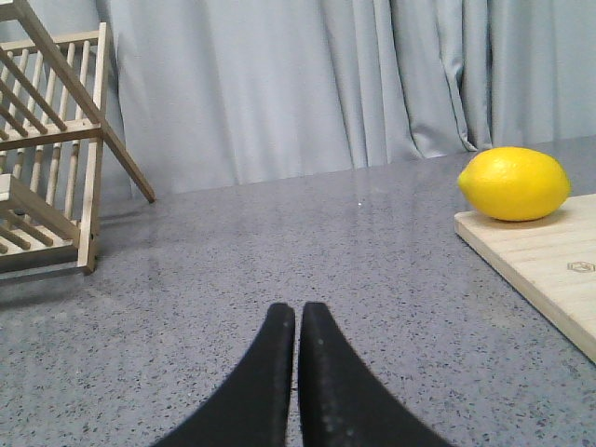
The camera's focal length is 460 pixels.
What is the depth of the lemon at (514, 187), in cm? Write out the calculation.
Physical span ≈ 6.2 cm
Edges: (514, 147), (514, 221)
Span in the image = 221 − 147 = 74 px
Depth = focal length × physical span ÷ span in the image = 460 × 6.2 ÷ 74 = 38.5 cm
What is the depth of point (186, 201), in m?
0.719
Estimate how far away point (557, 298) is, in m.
0.285
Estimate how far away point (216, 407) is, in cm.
7.1
